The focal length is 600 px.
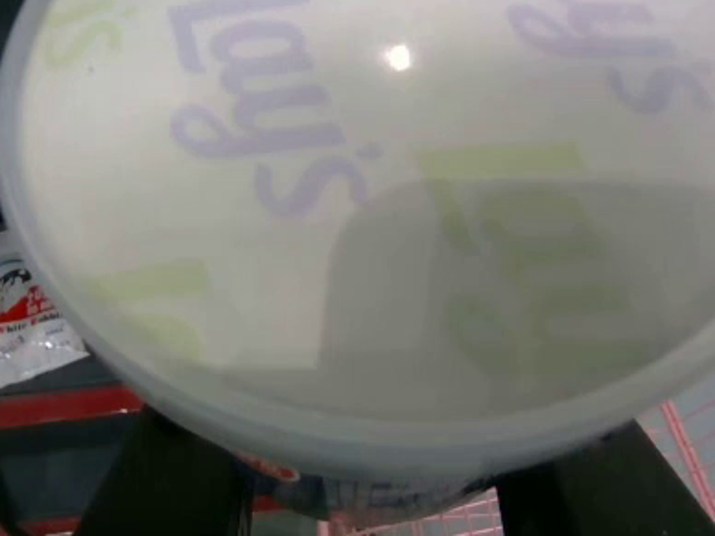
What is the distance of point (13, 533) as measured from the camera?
1021 millimetres

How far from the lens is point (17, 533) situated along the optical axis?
1.022 metres

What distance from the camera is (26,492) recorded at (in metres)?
1.053

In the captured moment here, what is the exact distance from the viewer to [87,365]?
746 millimetres

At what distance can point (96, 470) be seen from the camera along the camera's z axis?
3.498 feet
